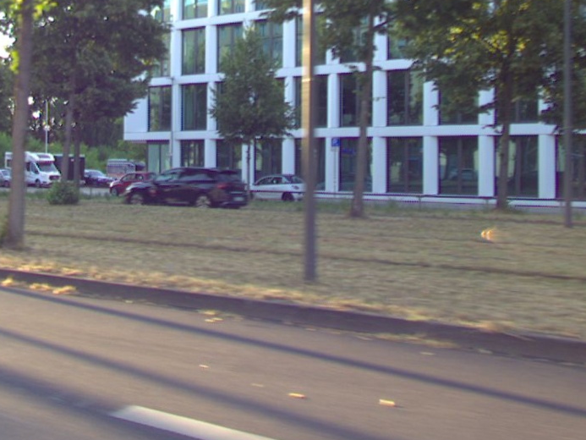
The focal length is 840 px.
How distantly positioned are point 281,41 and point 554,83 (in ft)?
69.6

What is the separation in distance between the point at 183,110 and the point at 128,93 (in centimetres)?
1557

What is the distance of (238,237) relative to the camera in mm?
16090

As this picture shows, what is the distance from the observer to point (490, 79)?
30703 mm

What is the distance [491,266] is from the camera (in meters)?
12.0

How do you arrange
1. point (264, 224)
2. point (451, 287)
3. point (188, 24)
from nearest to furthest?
point (451, 287) < point (264, 224) < point (188, 24)

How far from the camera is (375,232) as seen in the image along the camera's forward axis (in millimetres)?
18603

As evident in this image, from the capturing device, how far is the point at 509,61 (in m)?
30.3

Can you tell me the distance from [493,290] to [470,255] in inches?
174

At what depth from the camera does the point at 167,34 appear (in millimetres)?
26078

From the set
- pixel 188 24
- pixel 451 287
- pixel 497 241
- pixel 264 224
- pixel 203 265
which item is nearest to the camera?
pixel 451 287

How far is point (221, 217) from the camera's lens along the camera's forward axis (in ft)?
72.2

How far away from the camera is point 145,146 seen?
5425 centimetres

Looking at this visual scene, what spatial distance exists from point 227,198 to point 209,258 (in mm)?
13419

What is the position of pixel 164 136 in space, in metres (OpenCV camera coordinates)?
(-8.09, -5.09, 52.81)

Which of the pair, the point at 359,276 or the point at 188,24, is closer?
the point at 359,276

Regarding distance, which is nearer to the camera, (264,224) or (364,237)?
(364,237)

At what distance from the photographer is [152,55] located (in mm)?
26618

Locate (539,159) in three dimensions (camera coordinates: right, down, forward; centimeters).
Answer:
(1108, -282, 4231)

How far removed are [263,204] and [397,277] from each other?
50.7ft

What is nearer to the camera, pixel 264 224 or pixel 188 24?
pixel 264 224

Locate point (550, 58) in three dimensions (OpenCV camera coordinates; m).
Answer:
(7.77, -4.93, 28.15)

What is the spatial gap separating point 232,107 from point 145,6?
11687mm
